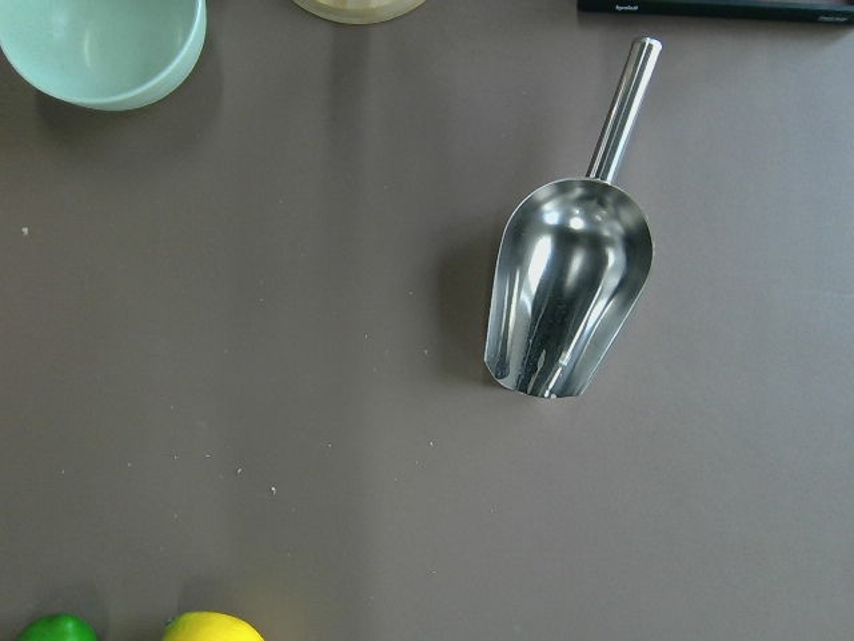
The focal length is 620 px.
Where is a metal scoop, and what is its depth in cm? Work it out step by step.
Location: (577, 241)
Edge pixels: (535, 191), (651, 248)
Size in the image = √((651 − 535)² + (248 − 191)²) = 129 px
Physical size ≈ 8.2 cm
Distance = focal length × physical size / size in the image = 620 × 8.2 / 129 = 39.4 cm
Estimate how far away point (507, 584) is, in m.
0.420
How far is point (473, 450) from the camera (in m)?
0.426
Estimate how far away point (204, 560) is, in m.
0.423
